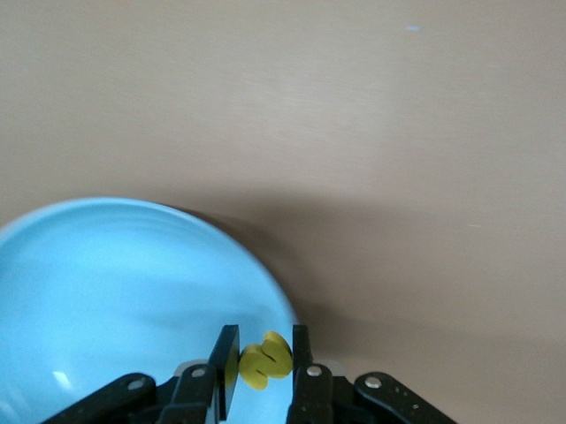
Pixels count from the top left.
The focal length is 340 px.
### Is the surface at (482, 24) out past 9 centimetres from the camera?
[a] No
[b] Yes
[b] Yes

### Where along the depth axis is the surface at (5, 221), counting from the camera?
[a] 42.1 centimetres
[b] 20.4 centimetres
[b] 20.4 centimetres

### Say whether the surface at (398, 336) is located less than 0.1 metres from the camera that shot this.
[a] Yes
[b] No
[b] No

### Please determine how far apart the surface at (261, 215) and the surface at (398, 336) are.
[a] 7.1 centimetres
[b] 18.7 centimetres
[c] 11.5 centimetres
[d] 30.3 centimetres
[c] 11.5 centimetres

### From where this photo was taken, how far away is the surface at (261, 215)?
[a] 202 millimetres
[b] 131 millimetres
[a] 202 millimetres

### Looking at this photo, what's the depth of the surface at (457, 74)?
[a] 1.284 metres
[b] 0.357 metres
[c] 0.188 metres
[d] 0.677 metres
[c] 0.188 metres

